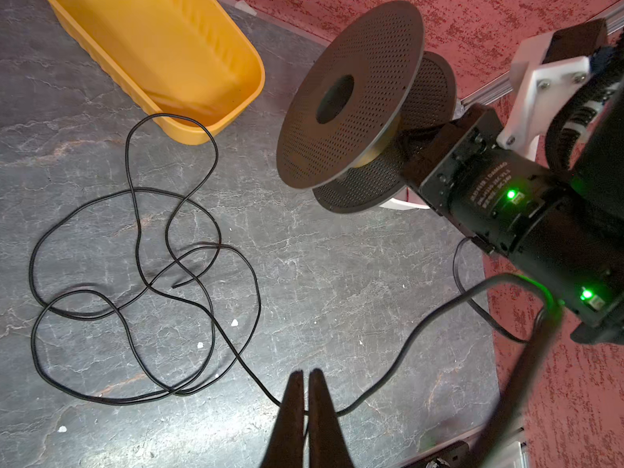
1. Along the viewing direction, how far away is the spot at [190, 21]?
Approx. 38.4 centimetres
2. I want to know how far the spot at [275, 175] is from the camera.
Approx. 42.7 centimetres
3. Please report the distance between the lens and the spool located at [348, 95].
Approx. 26.5 centimetres
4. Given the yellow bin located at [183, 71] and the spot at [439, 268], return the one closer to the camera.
The yellow bin located at [183, 71]
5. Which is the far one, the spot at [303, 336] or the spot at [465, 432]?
The spot at [465, 432]
